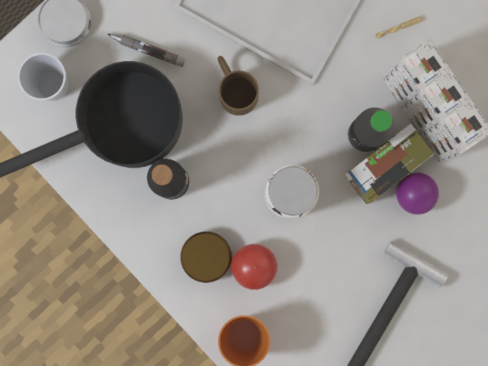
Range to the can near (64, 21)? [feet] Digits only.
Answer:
6.2
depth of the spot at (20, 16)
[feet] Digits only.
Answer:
7.8
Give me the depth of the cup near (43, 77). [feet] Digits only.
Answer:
6.3
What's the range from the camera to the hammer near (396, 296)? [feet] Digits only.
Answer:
6.2
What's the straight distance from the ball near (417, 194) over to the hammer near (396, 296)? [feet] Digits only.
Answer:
0.6
